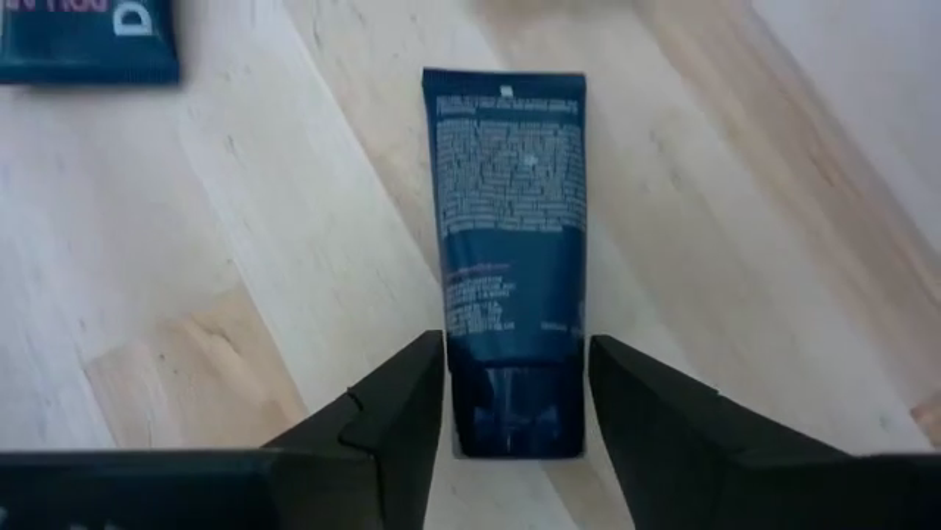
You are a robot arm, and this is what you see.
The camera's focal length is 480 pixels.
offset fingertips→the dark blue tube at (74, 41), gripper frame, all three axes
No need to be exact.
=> left by 114 mm, up by 69 mm, forward by 38 mm
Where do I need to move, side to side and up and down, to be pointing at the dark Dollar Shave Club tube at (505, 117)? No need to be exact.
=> left by 3 mm, up by 51 mm
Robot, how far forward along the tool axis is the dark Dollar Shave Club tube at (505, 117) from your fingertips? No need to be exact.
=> approx. 27 mm
